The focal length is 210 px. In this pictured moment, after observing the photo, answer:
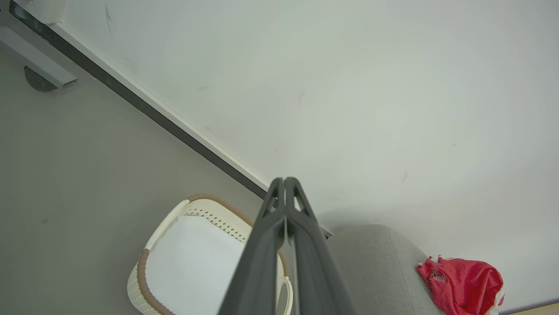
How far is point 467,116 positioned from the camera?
21.90 inches

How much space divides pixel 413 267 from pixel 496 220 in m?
0.503

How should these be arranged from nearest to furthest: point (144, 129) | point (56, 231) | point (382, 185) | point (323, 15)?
point (56, 231) → point (323, 15) → point (144, 129) → point (382, 185)

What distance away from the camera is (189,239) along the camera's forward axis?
46.3cm

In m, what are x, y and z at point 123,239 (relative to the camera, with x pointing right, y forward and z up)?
(-0.326, 0.435, -0.150)

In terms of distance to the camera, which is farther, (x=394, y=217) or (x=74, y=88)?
(x=394, y=217)

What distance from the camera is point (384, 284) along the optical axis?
534 mm

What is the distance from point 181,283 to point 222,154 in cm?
40.0

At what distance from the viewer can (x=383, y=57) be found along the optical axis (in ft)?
1.632

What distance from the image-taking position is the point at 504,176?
65.2 centimetres

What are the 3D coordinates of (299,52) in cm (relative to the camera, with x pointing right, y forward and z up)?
(4.7, 50.8, 27.5)

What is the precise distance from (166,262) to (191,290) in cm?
7.4

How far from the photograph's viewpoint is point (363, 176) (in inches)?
28.15

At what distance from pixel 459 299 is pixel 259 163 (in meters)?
0.646

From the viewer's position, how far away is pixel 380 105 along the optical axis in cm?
56.6

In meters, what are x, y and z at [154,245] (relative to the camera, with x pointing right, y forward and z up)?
(-0.208, 0.348, -0.130)

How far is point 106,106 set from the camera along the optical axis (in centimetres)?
56.7

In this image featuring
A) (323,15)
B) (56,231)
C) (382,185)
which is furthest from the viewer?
(382,185)

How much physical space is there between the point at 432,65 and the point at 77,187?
83.4 cm

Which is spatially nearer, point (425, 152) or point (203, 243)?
point (203, 243)

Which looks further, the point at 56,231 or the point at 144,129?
the point at 144,129

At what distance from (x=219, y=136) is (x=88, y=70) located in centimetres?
39.8

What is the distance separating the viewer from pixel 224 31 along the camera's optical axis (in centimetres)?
49.7
